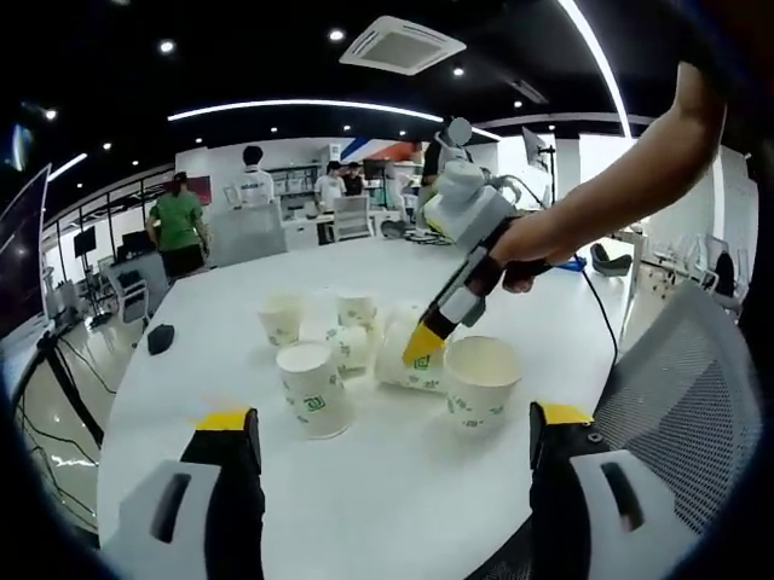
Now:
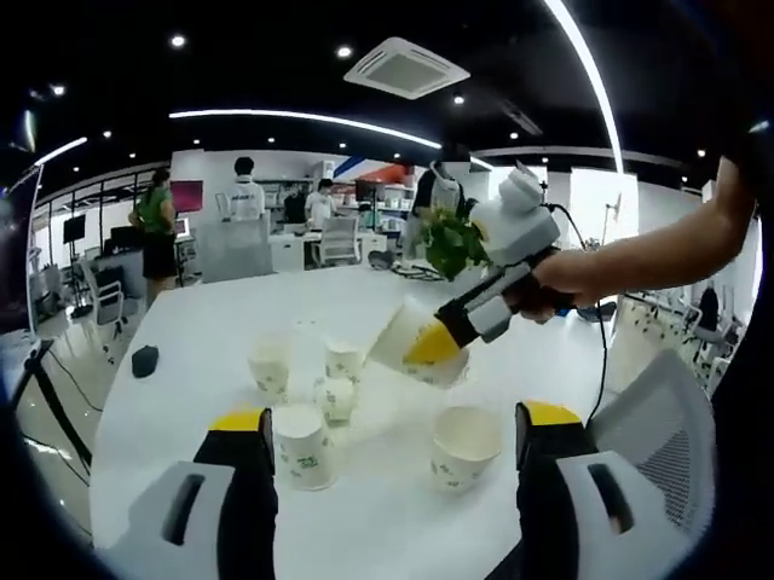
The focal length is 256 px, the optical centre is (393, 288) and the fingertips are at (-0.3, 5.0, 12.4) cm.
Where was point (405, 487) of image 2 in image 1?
[421, 431]
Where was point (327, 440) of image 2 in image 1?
[334, 377]
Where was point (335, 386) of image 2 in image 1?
[348, 336]
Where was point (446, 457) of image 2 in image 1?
[462, 388]
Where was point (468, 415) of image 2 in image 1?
[483, 343]
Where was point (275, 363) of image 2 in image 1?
[286, 313]
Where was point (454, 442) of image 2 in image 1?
[469, 370]
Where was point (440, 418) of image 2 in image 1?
[453, 346]
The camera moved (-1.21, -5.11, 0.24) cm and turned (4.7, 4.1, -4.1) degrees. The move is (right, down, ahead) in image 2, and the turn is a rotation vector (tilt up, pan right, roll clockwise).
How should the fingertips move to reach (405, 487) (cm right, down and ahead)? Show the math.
Same point in image 1: (421, 431)
Lens distortion: too large to triangulate
Depth ≈ 21.4 cm
Right of the camera ≈ 1.4 cm
Down from the camera ≈ 21.5 cm
From the fingertips = (right, down, depth) - fingertips = (1.4, 21.5, 21.4) - (-0.3, 5.0, 12.4) = (1.7, 16.5, 9.0) cm
Would closing now pinch that exact spot? no
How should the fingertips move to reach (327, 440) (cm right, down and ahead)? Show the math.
Same point in image 1: (334, 377)
Lens distortion: too large to triangulate
Depth ≈ 21.0 cm
Right of the camera ≈ -6.4 cm
Down from the camera ≈ 14.7 cm
From the fingertips = (right, down, depth) - fingertips = (-6.4, 14.7, 21.0) - (-0.3, 5.0, 12.4) = (-6.1, 9.7, 8.6) cm
Would closing now pinch that exact spot? no
